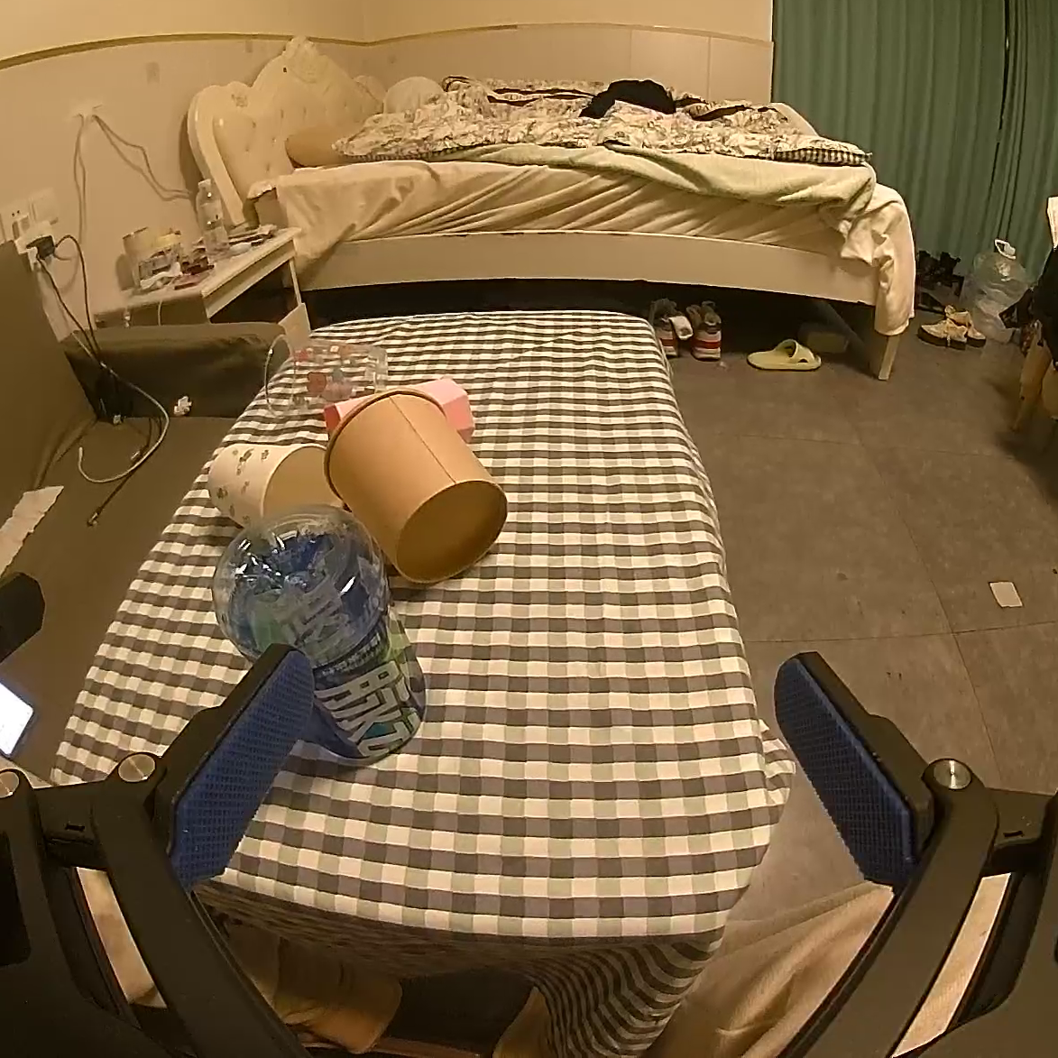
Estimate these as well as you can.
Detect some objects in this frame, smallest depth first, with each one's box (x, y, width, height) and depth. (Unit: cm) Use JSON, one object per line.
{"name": "clear plastic container", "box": [213, 507, 212, 256], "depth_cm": 18.8}
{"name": "brown paper bucket", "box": [325, 389, 182, 195], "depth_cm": 29.4}
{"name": "white paper cup", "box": [207, 444, 133, 83], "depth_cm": 30.3}
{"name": "pink box", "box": [323, 377, 151, 63], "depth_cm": 38.9}
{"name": "clear plastic container", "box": [266, 336, 122, 81], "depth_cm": 42.0}
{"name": "clear plastic container", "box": [195, 179, 35, 83], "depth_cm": 103.3}
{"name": "white nightstand", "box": [93, 227, 209, 100], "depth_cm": 106.0}
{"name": "white bed", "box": [188, 41, 726, 338], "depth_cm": 139.8}
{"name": "green slipper", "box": [748, 339, 73, 32], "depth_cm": 158.0}
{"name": "clear plastic container", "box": [962, 239, 70, 103], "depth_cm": 176.4}

